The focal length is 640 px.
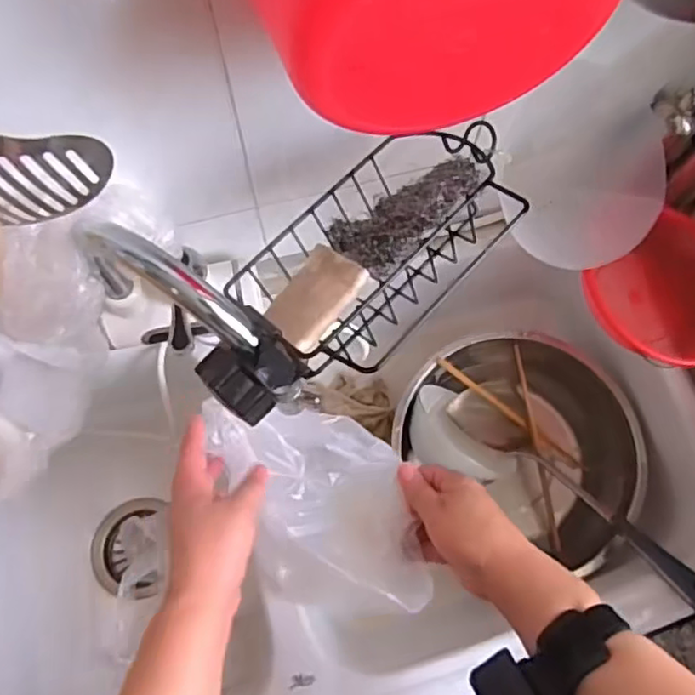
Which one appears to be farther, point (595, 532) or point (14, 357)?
point (595, 532)

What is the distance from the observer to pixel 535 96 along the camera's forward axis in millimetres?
534

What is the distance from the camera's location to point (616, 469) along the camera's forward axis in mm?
726

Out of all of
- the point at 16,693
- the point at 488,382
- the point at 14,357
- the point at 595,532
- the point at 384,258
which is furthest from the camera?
the point at 488,382

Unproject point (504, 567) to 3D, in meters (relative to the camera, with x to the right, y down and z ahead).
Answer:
(0.114, 0.158, 0.474)

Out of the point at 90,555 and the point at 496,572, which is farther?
the point at 90,555

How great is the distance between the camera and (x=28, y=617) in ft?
2.21

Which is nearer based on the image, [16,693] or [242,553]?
[242,553]

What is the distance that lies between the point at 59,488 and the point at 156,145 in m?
0.44

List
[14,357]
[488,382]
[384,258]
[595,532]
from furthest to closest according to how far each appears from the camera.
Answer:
[488,382], [595,532], [14,357], [384,258]

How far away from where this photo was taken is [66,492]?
732 millimetres

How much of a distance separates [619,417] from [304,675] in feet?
1.37

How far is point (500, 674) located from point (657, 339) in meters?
0.37

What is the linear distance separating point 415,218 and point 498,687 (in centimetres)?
31.1

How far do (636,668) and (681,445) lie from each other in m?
0.33

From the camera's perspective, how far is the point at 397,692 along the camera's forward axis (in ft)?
1.89

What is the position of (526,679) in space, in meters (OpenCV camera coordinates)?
(0.116, 0.214, 0.430)

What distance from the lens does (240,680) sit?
0.69 m

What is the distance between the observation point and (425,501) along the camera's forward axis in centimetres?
51.5

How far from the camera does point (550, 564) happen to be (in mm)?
463

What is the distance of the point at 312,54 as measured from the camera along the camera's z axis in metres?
0.25

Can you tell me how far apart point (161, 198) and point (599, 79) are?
37.0 cm

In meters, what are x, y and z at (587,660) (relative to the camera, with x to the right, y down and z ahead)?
(0.150, 0.194, 0.411)
